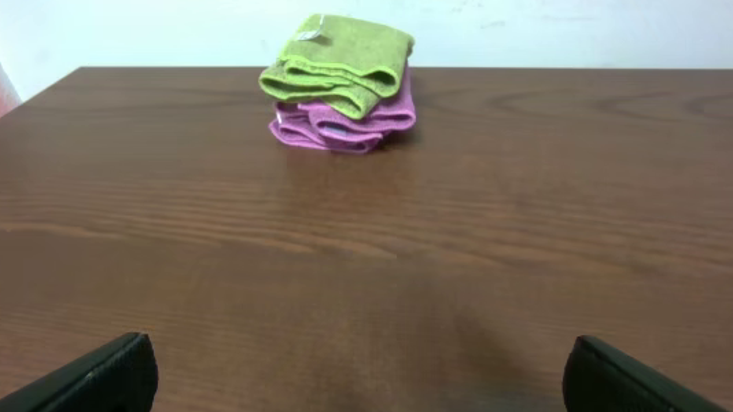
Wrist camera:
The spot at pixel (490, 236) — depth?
340 millimetres.
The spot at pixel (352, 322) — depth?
288 millimetres.
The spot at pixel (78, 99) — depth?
580 millimetres.
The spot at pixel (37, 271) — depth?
336 millimetres.
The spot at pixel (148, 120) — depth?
523 millimetres.
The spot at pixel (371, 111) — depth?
406 millimetres.
